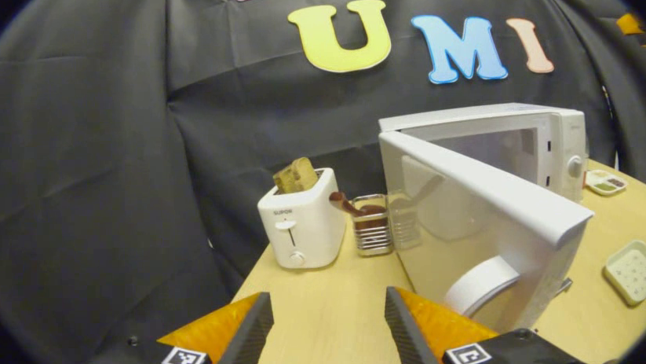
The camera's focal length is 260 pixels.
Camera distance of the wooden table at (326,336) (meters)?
around 0.311 m
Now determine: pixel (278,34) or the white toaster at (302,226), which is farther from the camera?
pixel (278,34)
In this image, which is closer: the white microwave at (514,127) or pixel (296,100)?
the white microwave at (514,127)
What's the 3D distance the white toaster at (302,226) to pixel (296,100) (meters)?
around 0.500 m
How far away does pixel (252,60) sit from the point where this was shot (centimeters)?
around 74.1 cm
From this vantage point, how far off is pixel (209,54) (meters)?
around 0.731 m
